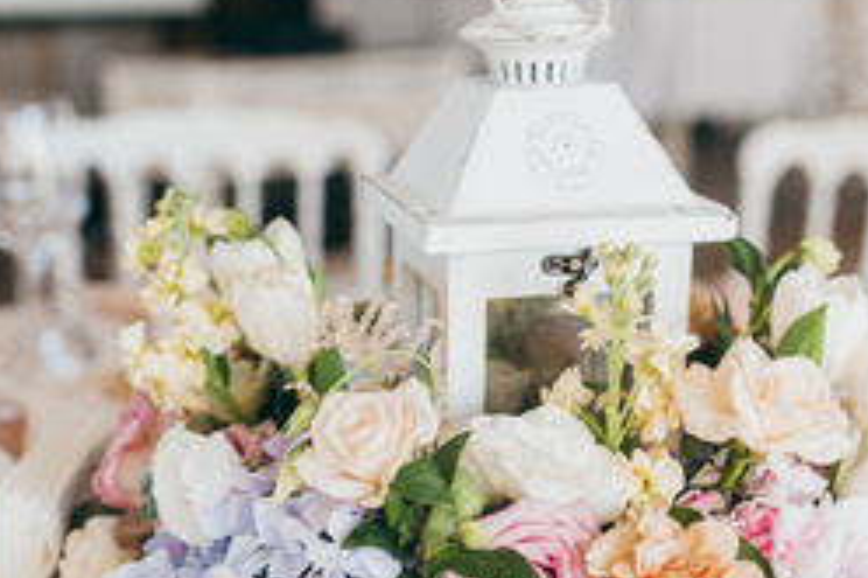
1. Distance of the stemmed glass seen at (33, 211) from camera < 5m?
yes
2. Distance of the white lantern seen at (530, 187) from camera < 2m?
yes
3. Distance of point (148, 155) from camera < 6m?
yes
